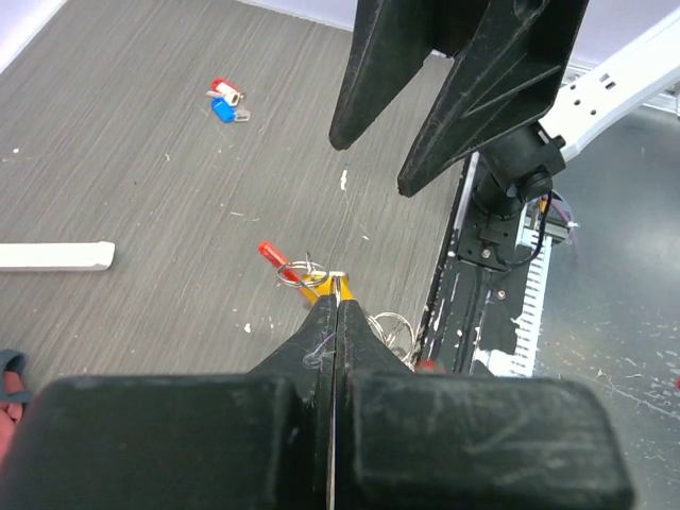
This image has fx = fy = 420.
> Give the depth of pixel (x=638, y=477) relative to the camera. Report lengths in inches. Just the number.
17.1
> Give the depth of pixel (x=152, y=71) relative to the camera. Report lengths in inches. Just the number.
25.0
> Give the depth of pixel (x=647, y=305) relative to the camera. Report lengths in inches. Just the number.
20.2
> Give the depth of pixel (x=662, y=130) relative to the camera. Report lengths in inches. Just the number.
24.5
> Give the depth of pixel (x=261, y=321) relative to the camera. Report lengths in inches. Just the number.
19.3
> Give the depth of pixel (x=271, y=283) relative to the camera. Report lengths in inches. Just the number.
20.0
